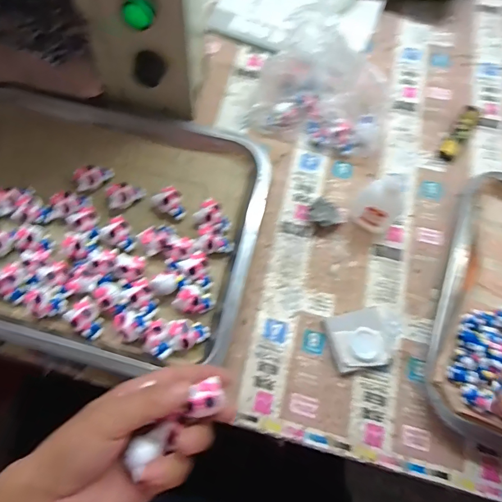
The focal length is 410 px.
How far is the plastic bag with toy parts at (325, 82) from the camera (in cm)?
43.7
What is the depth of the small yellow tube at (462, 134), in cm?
46.2
